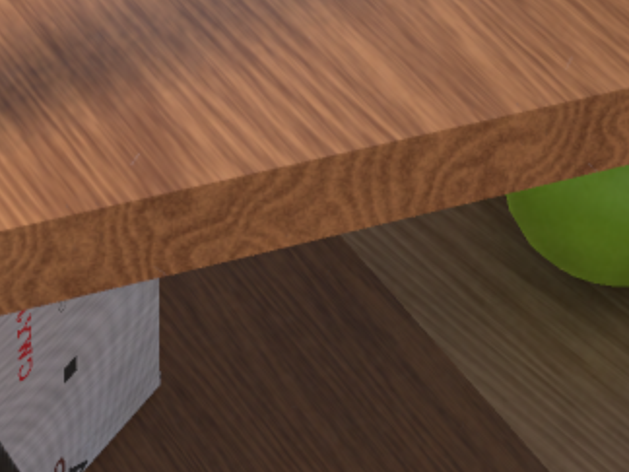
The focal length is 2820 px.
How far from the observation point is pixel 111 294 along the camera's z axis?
713 millimetres

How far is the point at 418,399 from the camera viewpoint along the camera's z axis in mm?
757

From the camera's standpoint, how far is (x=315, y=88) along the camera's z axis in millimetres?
472

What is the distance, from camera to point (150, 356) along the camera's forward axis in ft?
2.450

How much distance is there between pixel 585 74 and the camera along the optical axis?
479mm
